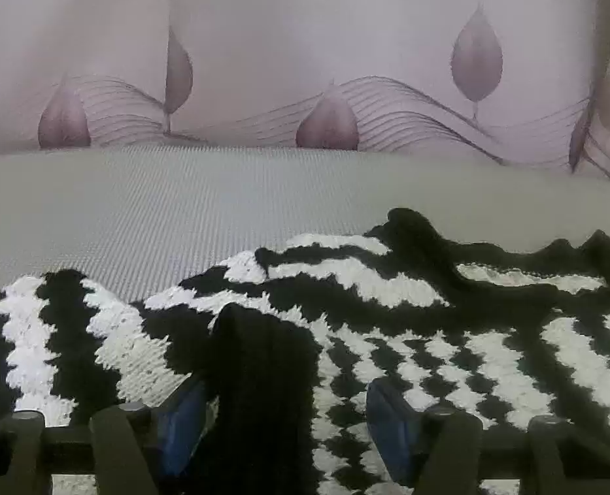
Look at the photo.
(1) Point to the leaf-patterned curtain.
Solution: <294, 34>
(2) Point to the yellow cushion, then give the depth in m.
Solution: No yellow cushion in view, so I can't say.
